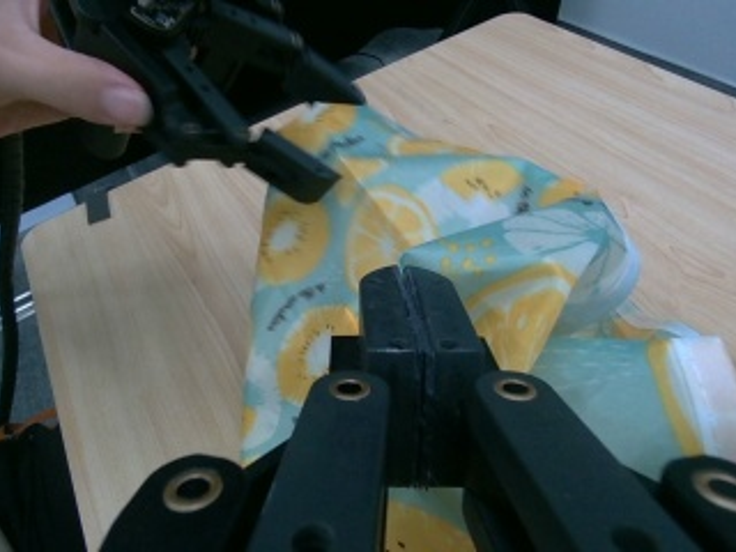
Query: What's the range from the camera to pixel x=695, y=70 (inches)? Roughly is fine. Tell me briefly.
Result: Pixel x=695, y=70 appears at a camera distance of 55 inches.
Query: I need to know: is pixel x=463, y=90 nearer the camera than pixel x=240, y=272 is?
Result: no
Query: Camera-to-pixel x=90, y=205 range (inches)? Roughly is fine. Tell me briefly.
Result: Pixel x=90, y=205 sits 18 inches from the camera.
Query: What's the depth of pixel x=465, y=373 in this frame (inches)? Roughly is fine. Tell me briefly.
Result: By my estimate, pixel x=465, y=373 is 3 inches from the camera.
